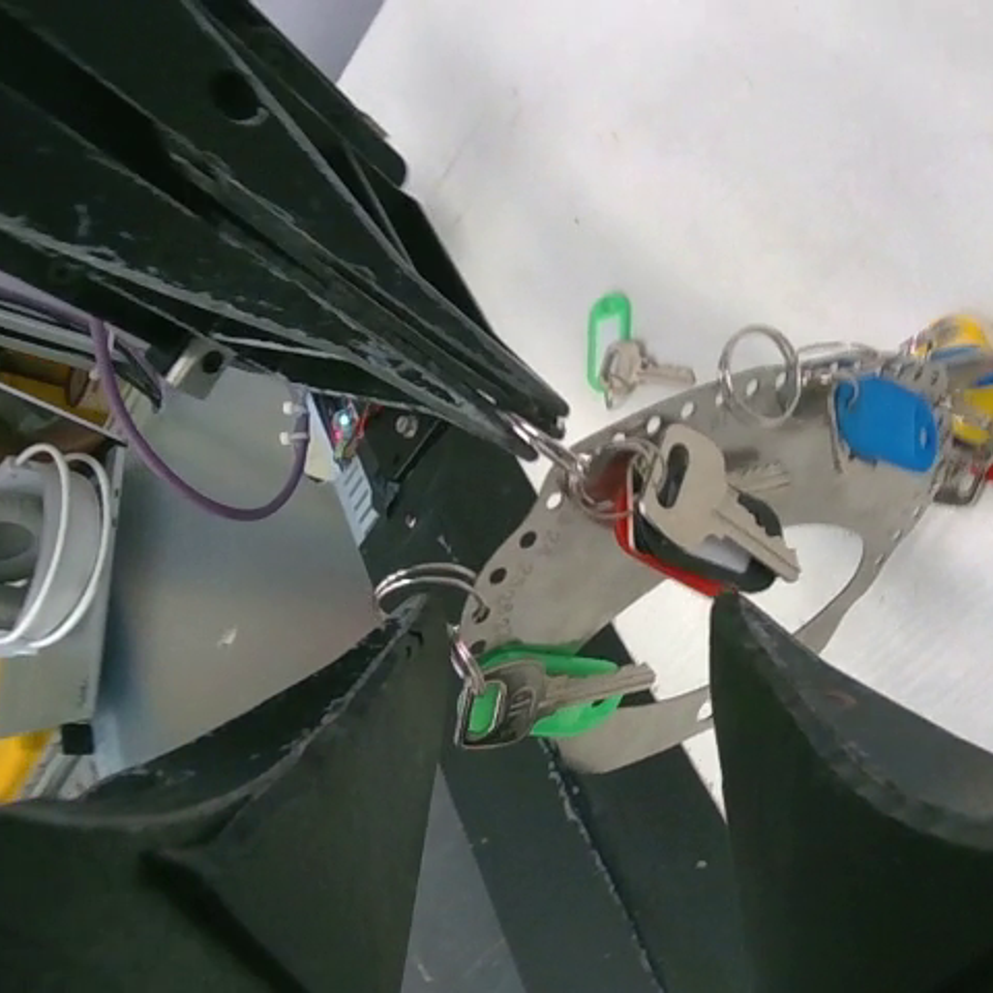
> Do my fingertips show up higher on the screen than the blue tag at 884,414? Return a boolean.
False.
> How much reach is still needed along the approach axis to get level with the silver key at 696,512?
The silver key at 696,512: 3.3 centimetres.
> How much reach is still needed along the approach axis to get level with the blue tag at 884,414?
The blue tag at 884,414: 7.4 centimetres.
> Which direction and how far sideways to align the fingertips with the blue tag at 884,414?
It comes to 7.4 centimetres to the right.
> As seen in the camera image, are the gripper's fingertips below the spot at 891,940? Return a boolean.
False.
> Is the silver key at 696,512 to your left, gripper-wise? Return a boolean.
false
